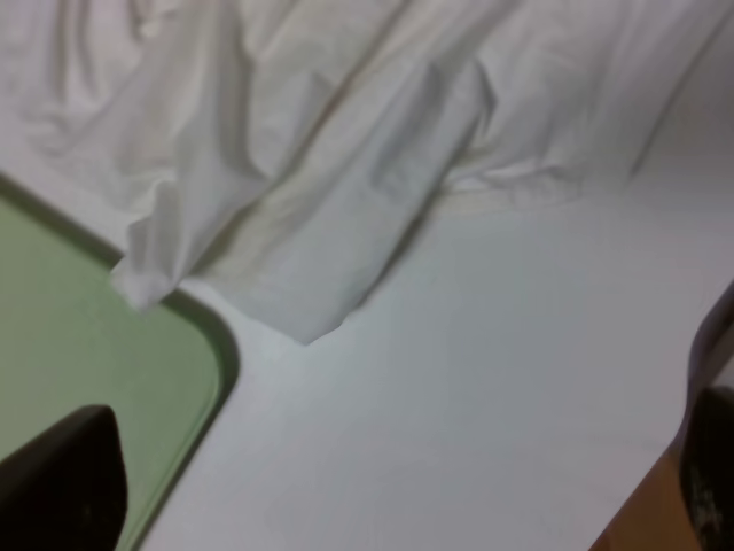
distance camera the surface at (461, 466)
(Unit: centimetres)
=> 36.1 centimetres
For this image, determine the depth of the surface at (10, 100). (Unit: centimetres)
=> 37.1 centimetres
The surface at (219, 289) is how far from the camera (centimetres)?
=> 36.8 centimetres
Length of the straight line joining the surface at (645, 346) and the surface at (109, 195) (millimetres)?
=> 286 millimetres
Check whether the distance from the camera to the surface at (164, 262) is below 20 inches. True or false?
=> true
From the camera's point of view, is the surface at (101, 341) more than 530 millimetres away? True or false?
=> false
